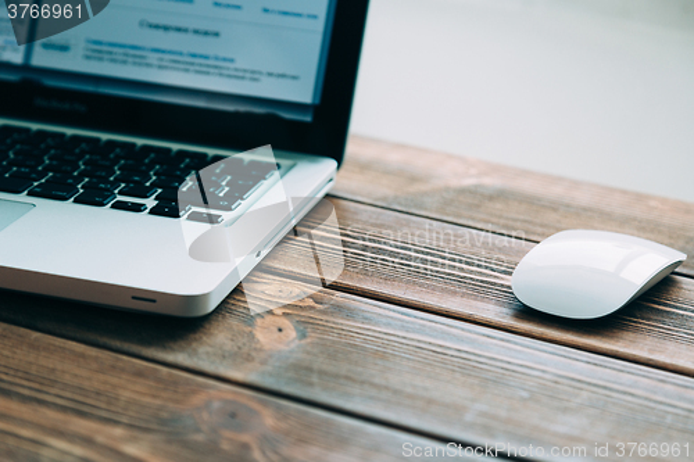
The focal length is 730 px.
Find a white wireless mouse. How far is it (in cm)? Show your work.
Location: (590, 272)
Opposite edges: (512, 285), (686, 258)
Span in pixels = √((686 − 512)² + (285 − 258)²) = 176 px
Actual span ≈ 7.7 cm
Distance from the camera = focal length × actual span / span in pixels = 730 × 7.7 / 176 = 31.9 cm
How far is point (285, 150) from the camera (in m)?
0.43
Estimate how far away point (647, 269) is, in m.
0.32
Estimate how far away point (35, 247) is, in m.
0.31
